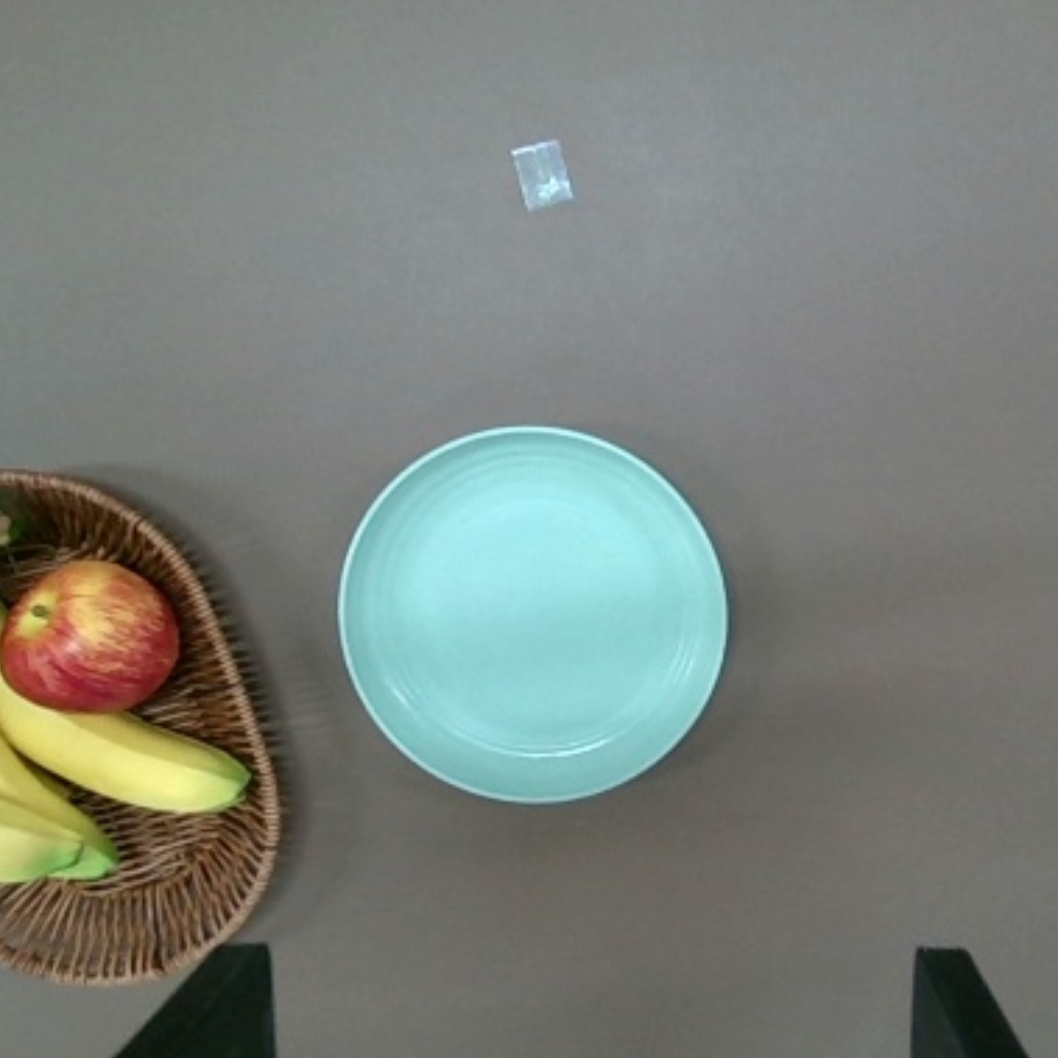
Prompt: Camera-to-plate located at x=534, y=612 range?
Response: 57.5 centimetres

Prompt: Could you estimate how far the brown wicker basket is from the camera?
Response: 58.8 centimetres

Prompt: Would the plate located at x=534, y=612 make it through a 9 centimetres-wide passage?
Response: No

